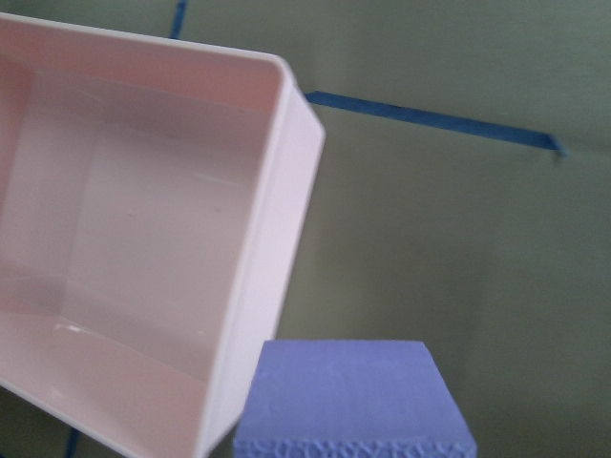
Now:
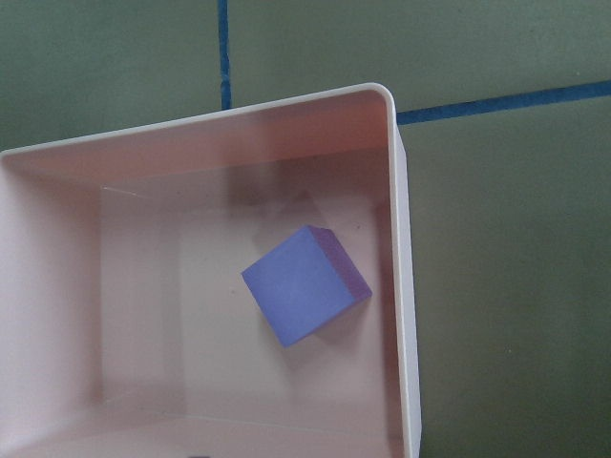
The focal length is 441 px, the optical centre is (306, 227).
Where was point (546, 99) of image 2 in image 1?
[466, 125]
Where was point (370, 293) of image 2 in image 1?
hidden
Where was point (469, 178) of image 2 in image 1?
[371, 179]
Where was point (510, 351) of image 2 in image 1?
hidden
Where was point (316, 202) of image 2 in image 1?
[228, 155]
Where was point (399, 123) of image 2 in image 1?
[328, 102]
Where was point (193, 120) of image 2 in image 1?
[104, 35]
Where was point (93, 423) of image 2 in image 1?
out of view
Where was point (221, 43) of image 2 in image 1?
out of view
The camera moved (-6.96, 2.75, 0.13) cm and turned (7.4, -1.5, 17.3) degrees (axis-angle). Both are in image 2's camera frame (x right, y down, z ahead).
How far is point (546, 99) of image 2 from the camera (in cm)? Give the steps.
Same point in image 1: (466, 125)
Lens distortion: small
Without the rotation = (466, 125) rotated by (-7.4, 1.5, -17.3) degrees = (446, 139)
Shift in x = 446 - 546 = -100 px
Pixels from centre = 446 - 306 = 140 px
Depth = (focal length * move right - pixels from centre * move ahead) / shift = (441 * (-6.96) - 140 * 0.13) / (-100) = (-3069.36 - 18.2) / (-100) = -3087.56 / (-100) = 30.9 cm
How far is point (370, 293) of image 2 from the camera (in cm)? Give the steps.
Same point in image 1: hidden, so can't triangulate
Depth: about 33.6 cm
